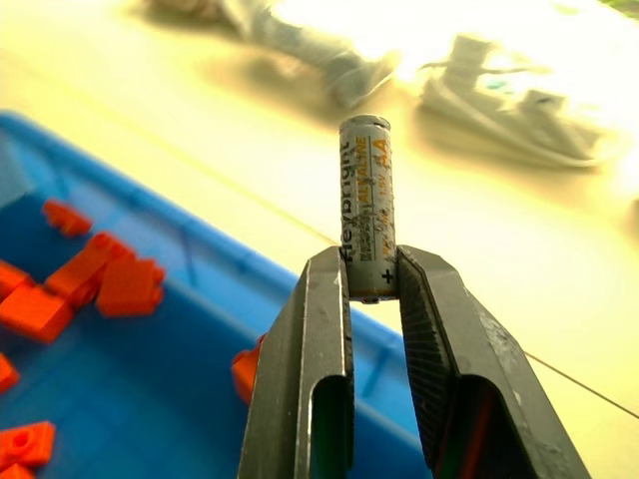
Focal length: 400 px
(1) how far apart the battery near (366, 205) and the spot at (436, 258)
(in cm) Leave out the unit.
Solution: 2.2
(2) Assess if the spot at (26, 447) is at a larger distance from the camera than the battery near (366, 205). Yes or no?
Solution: yes
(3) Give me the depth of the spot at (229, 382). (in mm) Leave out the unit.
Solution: 194
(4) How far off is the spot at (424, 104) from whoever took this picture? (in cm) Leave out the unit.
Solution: 40.7
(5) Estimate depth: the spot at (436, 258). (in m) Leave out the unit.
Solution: 0.086
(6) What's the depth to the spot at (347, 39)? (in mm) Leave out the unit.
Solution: 393
